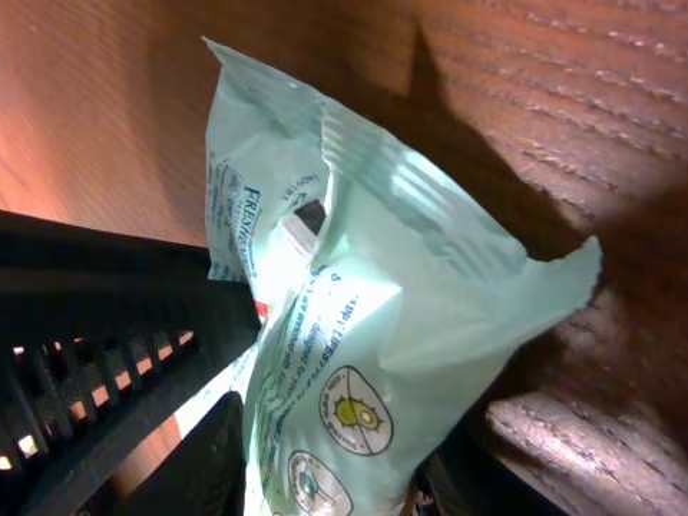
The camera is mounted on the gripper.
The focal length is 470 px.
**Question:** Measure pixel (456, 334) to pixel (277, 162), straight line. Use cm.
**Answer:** 4.6

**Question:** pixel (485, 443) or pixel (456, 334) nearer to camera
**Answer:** pixel (456, 334)

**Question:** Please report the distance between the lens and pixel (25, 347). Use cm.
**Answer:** 7.0

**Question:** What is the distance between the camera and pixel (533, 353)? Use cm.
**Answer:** 7.5

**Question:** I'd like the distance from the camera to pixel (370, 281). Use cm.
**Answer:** 6.9

